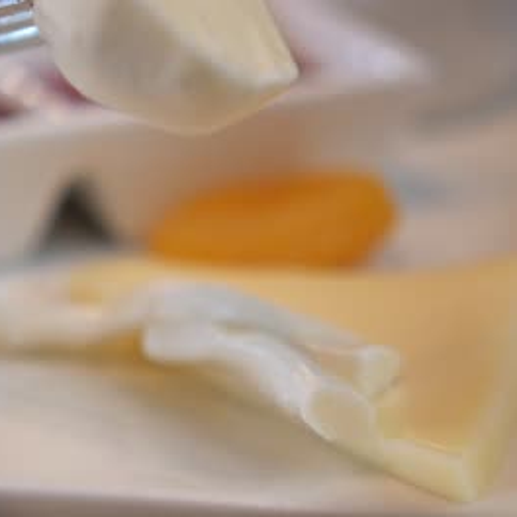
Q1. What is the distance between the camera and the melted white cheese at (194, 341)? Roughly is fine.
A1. 29 centimetres.

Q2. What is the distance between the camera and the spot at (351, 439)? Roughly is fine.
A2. 27 centimetres.

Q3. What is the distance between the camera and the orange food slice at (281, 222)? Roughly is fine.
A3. 34 centimetres.

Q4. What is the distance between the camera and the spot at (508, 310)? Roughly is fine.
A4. 30 centimetres.

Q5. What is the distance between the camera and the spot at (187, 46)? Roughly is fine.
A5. 24 centimetres.

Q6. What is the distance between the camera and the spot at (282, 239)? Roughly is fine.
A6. 34 centimetres.

